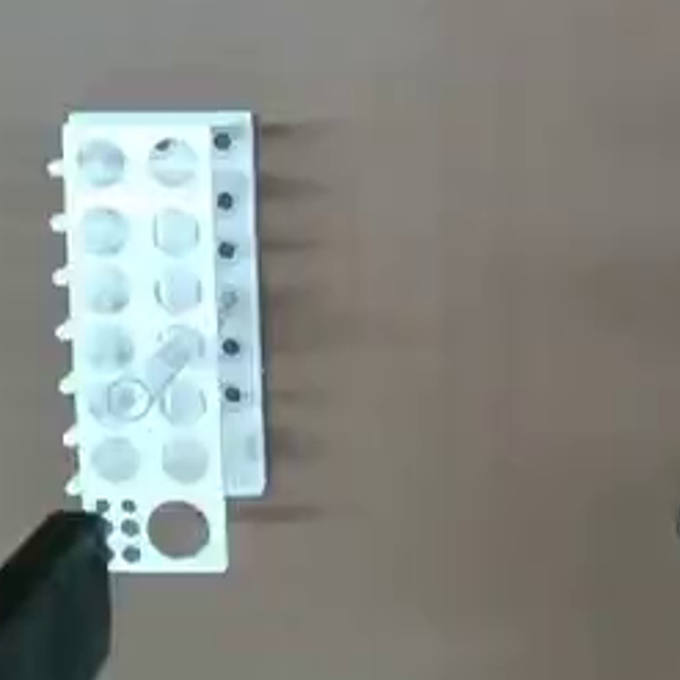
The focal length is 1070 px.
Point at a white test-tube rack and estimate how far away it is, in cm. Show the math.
Pixel: (161, 342)
Opposite edges: (152, 114), (167, 571)
Size in the image = √((167 − 152)² + (571 − 114)²) = 457 px
Real size ≈ 22.4 cm
Depth = focal length × real size ÷ size in the image = 1070 × 22.4 ÷ 457 = 52.4 cm
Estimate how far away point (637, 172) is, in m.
0.593
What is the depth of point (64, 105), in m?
0.588
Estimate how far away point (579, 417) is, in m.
0.612
